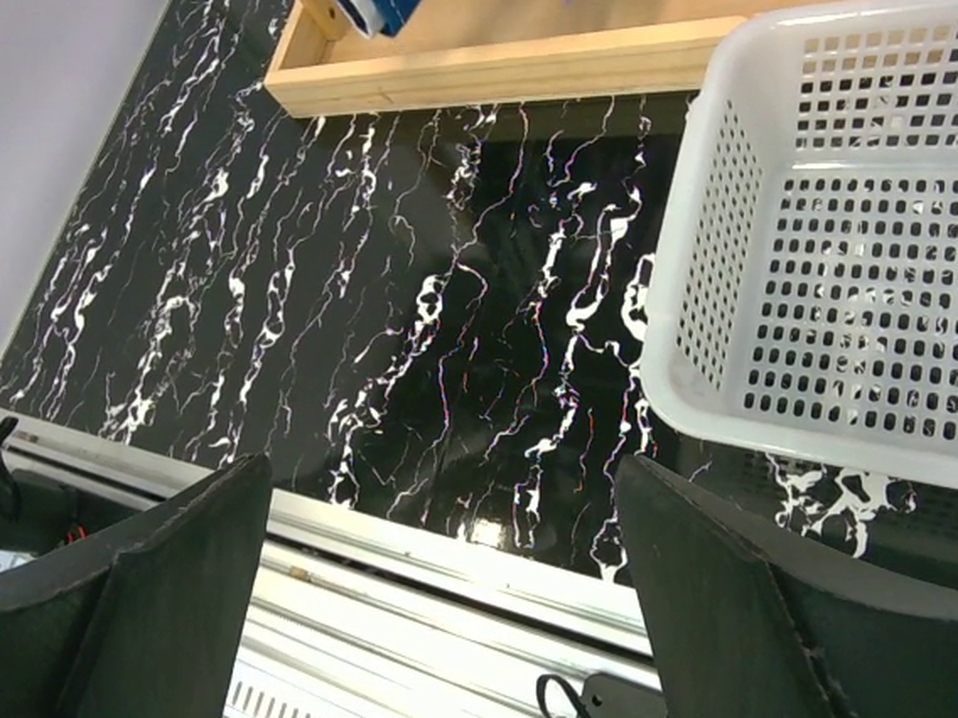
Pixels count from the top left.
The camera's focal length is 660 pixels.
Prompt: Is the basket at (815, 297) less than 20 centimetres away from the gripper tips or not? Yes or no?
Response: No.

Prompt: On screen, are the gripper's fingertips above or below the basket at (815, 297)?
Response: Below.

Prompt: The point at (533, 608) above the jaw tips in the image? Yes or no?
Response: No.

